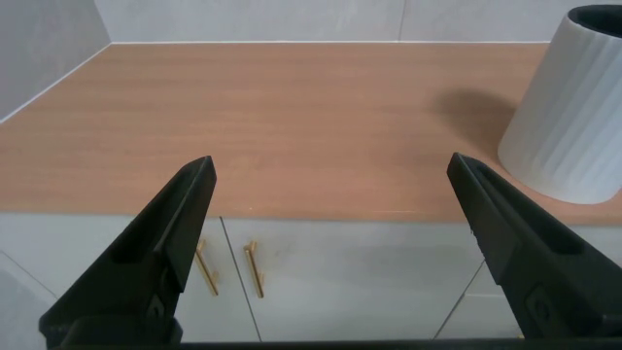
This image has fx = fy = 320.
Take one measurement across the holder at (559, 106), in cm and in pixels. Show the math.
Real span ≈ 21.9 cm
Opposite edges: (559, 23), (559, 199)
Span in the image = 199 − 23 = 176 px
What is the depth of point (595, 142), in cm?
35.8
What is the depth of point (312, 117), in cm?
57.1
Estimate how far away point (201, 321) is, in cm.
73.1
